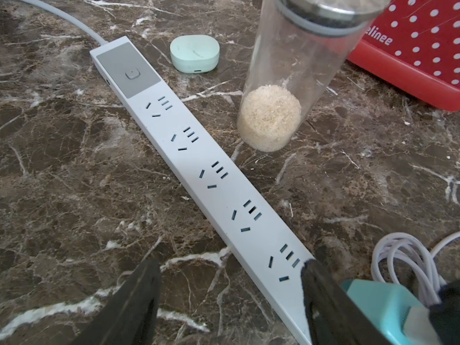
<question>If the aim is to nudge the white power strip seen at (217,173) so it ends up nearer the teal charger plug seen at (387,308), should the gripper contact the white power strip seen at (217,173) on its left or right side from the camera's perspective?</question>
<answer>left</answer>
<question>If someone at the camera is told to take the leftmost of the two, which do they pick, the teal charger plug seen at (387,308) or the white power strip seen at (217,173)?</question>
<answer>the white power strip</answer>
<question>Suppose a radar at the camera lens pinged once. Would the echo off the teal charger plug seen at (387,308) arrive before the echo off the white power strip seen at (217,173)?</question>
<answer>yes</answer>
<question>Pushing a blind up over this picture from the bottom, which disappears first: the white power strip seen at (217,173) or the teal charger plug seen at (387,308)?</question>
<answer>the teal charger plug</answer>
